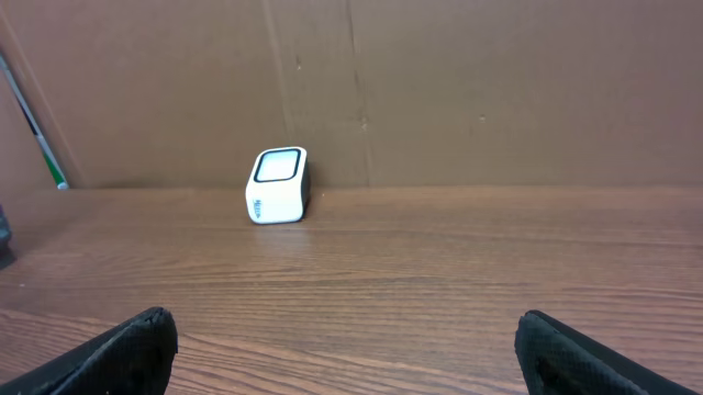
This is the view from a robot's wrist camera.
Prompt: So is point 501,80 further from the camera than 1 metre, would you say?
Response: No

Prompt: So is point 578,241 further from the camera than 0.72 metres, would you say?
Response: No

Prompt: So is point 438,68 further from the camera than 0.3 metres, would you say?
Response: Yes

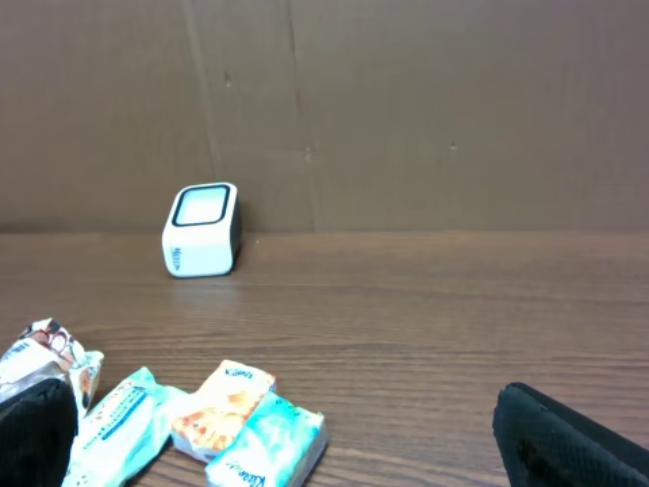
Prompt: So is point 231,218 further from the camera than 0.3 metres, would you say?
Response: Yes

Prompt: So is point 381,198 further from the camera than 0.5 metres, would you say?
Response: Yes

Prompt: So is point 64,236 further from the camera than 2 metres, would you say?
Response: No

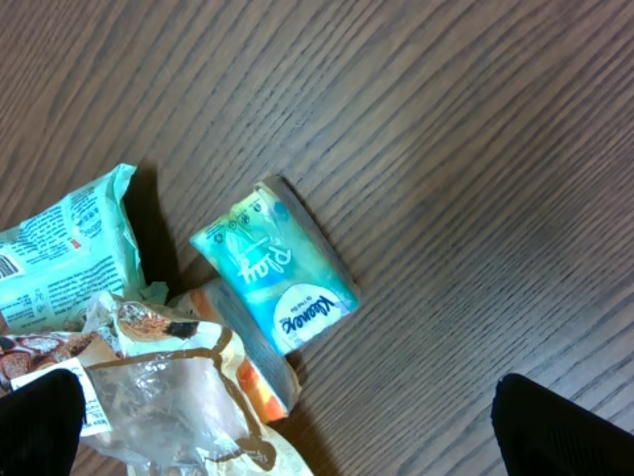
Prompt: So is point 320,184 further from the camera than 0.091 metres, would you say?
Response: Yes

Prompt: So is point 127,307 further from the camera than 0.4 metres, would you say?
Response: No

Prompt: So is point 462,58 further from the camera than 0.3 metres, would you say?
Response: No

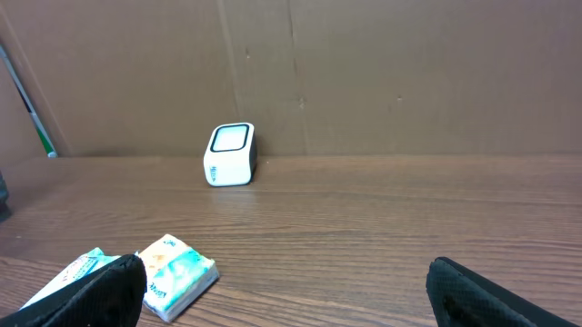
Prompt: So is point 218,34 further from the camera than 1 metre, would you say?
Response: No

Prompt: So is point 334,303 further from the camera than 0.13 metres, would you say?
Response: Yes

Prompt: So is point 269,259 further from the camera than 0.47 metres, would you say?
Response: No

